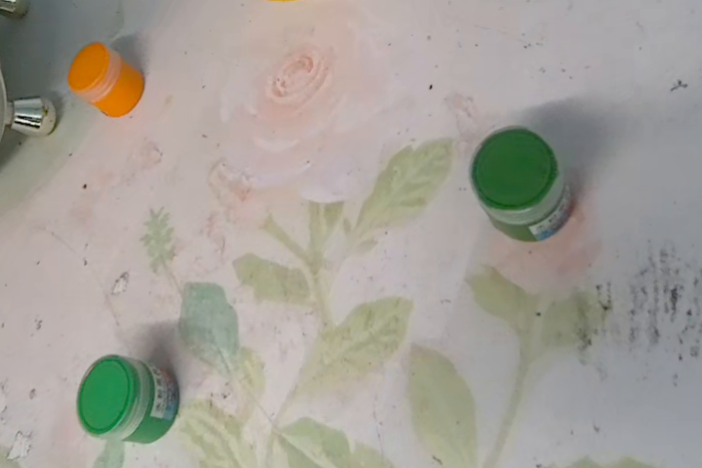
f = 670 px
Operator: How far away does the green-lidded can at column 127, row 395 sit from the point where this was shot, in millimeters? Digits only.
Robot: 300
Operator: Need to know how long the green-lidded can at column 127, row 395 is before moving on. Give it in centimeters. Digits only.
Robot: 4.6
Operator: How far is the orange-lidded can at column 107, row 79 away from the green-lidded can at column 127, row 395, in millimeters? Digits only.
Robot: 180
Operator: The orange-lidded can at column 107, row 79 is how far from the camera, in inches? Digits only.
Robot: 16.0
